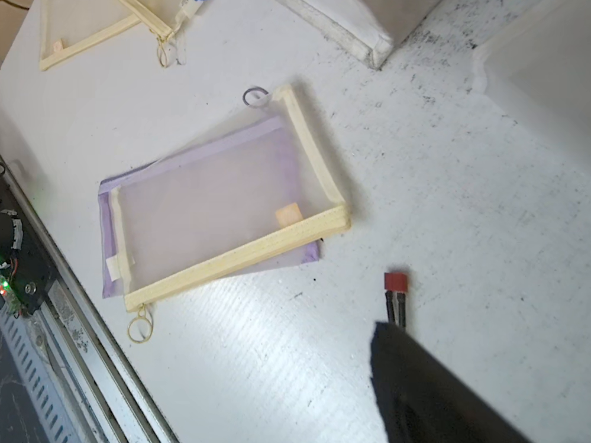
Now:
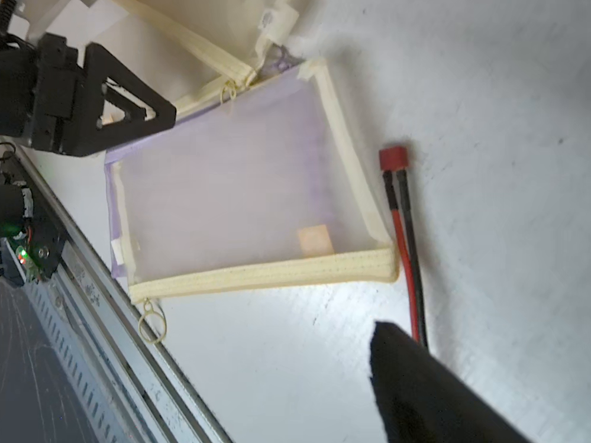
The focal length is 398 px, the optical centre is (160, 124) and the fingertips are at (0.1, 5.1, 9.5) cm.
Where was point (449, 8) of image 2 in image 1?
[451, 175]
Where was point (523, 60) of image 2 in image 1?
[501, 230]
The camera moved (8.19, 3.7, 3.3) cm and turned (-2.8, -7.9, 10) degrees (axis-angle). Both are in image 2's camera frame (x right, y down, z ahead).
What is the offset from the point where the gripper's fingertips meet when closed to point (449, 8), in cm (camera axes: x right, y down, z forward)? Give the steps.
Match in image 1: (451, 175)
Lens distortion: small
Corrected for the turn = (451, 175) rotated by (2.8, 7.9, -10) degrees = (548, 98)
Shift in x = 548 − 449 = 99 px
Pixels from centre = 548 − 160 = 388 px
Depth = (focal length × move right − pixels from centre × move ahead) ÷ shift = (398 × 8.19 − 388 × 3.3) ÷ 99 = (3259.62 − 1280.4) ÷ 99 = 1979.22 ÷ 99 = 20.0 cm
Right of the camera ≈ 14.5 cm
Down from the camera ≈ -5.4 cm
From the fingertips = (right, down, depth) − fingertips = (14.5, -5.4, 20.0) − (0.1, 5.1, 9.5) = (14.4, -10.5, 10.5) cm
If I closed now, would that point be between the fingertips? no
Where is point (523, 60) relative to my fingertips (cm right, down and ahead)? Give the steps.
Match in image 1: (501, 230)
Lens distortion: small
Corrected for the turn = (501, 230) rotated by (2.8, 7.9, -10) degrees = (620, 149)
Shift in x = 620 − 523 = 97 px
Pixels from centre = 620 − 160 = 460 px
Depth = (focal length × move right − pixels from centre × move ahead) ÷ shift = (398 × 8.19 − 460 × 3.3) ÷ 97 = (3259.62 − 1518) ÷ 97 = 1741.62 ÷ 97 = 18.0 cm
Right of the camera ≈ 16.4 cm
Down from the camera ≈ -2.7 cm
From the fingertips = (right, down, depth) − fingertips = (16.4, -2.7, 18.0) − (0.1, 5.1, 9.5) = (16.3, -7.8, 8.5) cm
If I closed now, would that point be between the fingertips? no
